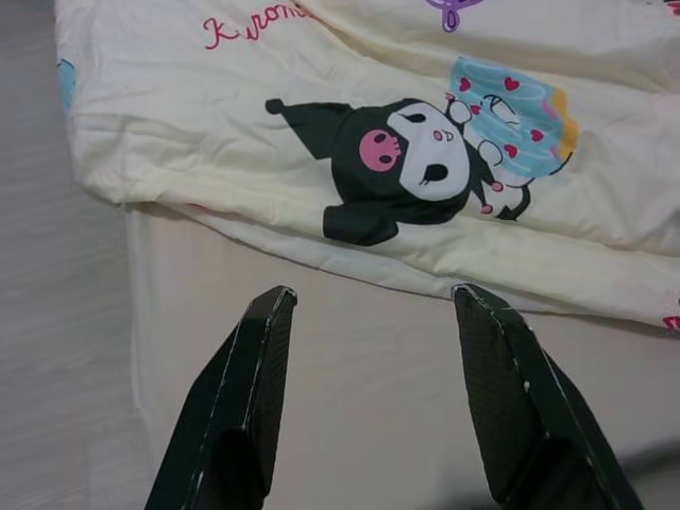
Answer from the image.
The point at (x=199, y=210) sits 44 cm from the camera.
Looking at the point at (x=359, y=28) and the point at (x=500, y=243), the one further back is the point at (x=359, y=28).
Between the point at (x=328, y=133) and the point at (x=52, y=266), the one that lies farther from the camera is the point at (x=52, y=266).
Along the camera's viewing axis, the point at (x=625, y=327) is 37 cm out.
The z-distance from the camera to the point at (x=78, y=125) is 48 cm.
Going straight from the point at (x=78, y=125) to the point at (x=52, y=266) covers 60 cm.
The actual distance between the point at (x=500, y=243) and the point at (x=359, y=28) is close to 28 cm.
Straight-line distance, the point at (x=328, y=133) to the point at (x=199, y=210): 15 cm.
